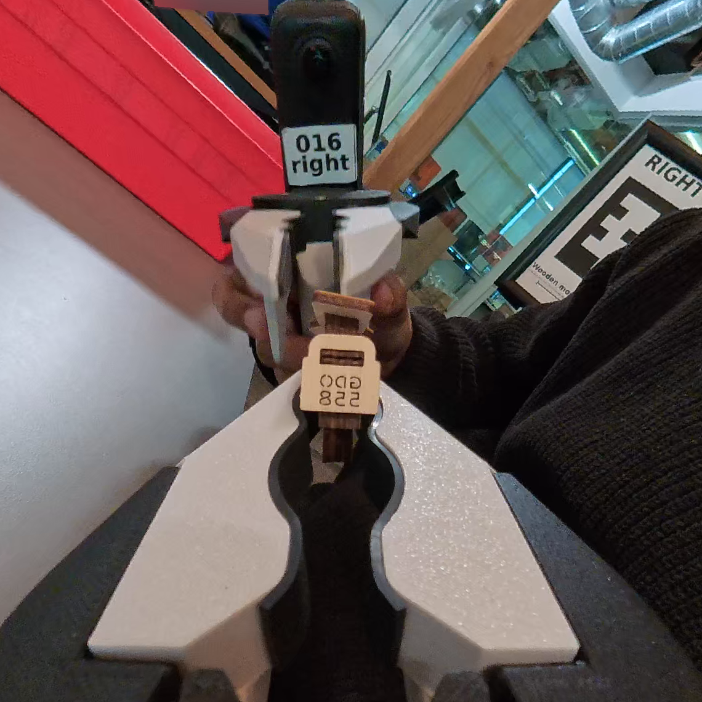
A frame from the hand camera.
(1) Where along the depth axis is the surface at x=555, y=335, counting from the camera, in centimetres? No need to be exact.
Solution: Its depth is about 40 cm.
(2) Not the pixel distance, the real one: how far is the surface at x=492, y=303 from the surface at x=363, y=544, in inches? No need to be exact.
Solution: Estimated: 170 in.
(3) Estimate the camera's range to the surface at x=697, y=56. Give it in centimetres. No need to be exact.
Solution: Looks like 359 cm.
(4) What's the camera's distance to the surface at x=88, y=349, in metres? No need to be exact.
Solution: About 0.25 m from the camera.
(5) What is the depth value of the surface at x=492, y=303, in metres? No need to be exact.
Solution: Looks like 4.38 m.
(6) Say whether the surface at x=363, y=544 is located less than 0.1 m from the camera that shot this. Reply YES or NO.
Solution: NO
